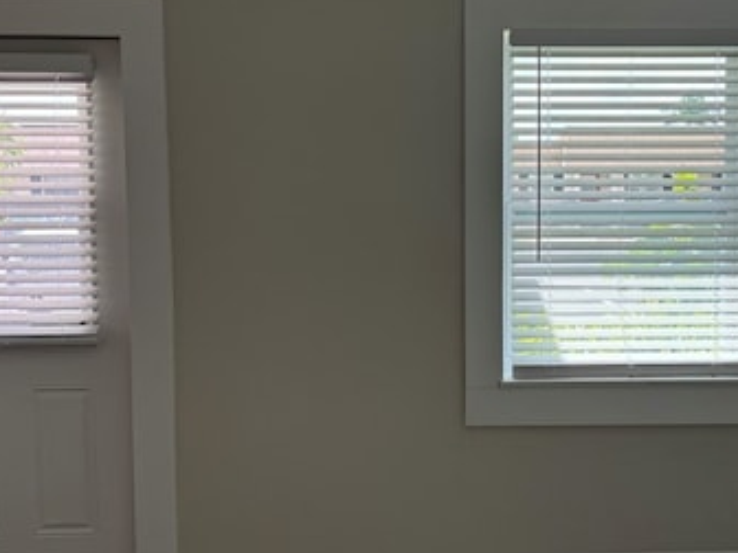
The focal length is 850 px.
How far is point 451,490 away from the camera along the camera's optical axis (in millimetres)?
2967

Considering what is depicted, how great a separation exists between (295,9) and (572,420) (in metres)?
1.67

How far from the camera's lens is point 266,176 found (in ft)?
9.49

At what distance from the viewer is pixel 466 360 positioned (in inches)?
114

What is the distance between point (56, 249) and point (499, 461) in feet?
5.43

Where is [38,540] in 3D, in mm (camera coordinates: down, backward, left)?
(901, -3137, 1114)

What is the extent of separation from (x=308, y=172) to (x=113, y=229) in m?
0.68

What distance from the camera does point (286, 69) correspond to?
2848mm

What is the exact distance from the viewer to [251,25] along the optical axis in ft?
9.32

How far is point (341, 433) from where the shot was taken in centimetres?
298

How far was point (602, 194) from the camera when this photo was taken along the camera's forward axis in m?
2.81

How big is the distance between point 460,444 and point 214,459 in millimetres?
840

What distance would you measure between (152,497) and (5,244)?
97cm

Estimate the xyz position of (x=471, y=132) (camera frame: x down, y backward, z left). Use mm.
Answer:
(-482, -2797, -345)

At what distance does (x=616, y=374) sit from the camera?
2876mm

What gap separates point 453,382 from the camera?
292 cm

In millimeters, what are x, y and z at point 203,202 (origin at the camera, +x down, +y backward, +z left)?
(-249, -2914, 540)

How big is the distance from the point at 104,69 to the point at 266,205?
0.70 metres
